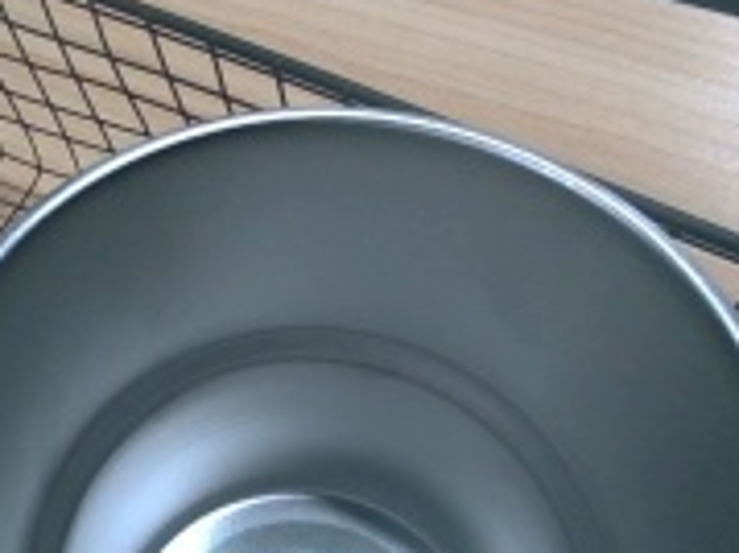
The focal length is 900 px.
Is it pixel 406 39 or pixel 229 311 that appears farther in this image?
pixel 406 39

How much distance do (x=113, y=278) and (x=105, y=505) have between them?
31 mm

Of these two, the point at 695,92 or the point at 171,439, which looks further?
the point at 695,92

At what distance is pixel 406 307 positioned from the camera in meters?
0.104

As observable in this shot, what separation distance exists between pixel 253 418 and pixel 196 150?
43 mm

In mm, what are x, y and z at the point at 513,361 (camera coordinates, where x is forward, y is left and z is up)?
(101, -15, -9)

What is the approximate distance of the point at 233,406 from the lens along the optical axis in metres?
0.115

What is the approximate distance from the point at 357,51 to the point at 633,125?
0.078 m

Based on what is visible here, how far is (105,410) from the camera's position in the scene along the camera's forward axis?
0.097 metres

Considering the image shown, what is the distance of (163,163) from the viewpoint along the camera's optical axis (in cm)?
8.7

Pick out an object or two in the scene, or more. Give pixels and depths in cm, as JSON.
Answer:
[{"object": "steel cup", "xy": [336, 476], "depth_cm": 12.5}]

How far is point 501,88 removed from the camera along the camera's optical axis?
0.255 m

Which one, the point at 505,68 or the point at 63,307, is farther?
the point at 505,68

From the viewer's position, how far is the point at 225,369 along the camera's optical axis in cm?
10.9

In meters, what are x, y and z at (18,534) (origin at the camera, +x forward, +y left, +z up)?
(0.086, 0.036, -0.026)

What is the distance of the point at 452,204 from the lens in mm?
94

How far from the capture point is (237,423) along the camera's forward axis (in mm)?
117
